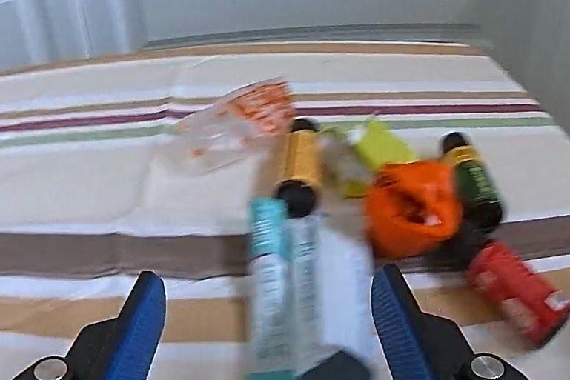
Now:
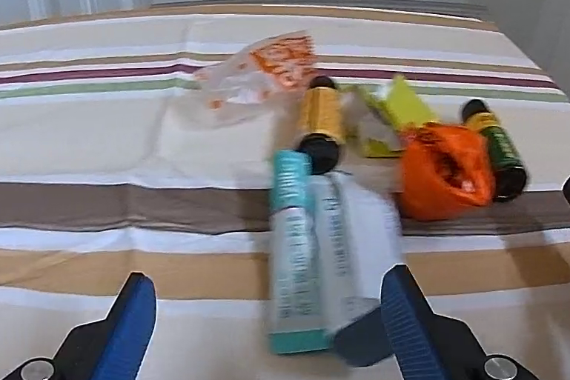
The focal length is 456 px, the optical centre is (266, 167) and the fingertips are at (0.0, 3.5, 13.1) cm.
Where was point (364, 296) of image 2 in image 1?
[329, 342]
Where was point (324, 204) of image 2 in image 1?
[298, 249]
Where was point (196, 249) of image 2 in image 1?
[179, 295]
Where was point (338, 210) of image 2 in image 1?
[311, 255]
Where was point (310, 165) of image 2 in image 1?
[286, 211]
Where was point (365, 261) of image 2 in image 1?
[335, 304]
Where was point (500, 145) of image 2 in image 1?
[475, 180]
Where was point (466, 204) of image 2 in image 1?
[439, 241]
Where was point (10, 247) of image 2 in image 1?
[8, 295]
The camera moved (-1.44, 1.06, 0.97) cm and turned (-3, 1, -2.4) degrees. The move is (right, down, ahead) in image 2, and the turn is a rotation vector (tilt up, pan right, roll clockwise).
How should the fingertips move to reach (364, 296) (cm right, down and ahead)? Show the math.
Match in image 1: (329, 342)
Lens distortion: small
Corrected for the turn = (329, 342) rotated by (3, -1, 2.4) degrees = (313, 317)
Parallax in x = 313 - 364 = -51 px
Pixels from centre = 313 - 266 = 47 px
Depth = (focal length × move right - pixels from centre × move ahead) / parallax = (456 × (-1.44) - 47 × 0.97) / (-51) = (-656.64 - 45.59) / (-51) = -702.23 / (-51) = 13.8 cm
Right of the camera ≈ 3.1 cm
Down from the camera ≈ 4.1 cm
Offset = (right, down, depth) - fingertips = (3.1, 4.1, 13.8) - (0.0, 3.5, 13.1) = (3.1, 0.6, 0.7) cm
If I closed now, would that point be between the fingertips? maybe
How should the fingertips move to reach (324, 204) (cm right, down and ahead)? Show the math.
Match in image 1: (298, 249)
Lens distortion: small
Corrected for the turn = (298, 249) rotated by (3, -1, 2.4) degrees = (287, 226)
Parallax in x = 287 - 324 = -37 px
Pixels from centre = 287 - 266 = 21 px
Depth = (focal length × move right - pixels from centre × move ahead) / parallax = (456 × (-1.44) - 21 × 0.97) / (-37) = (-656.64 - 20.37) / (-37) = -677.01 / (-37) = 18.3 cm
Right of the camera = (x - centre x) × depth / focal length = (324 - 266) × 18.3 / 456 = 2.3 cm
Down from the camera = (y - centre y) × depth / focal length = (204 - 167) × 18.3 / 456 = 1.5 cm
Offset = (right, down, depth) - fingertips = (2.3, 1.5, 18.3) - (0.0, 3.5, 13.1) = (2.3, -2.0, 5.2) cm
If I closed now, would that point be between the fingertips? no
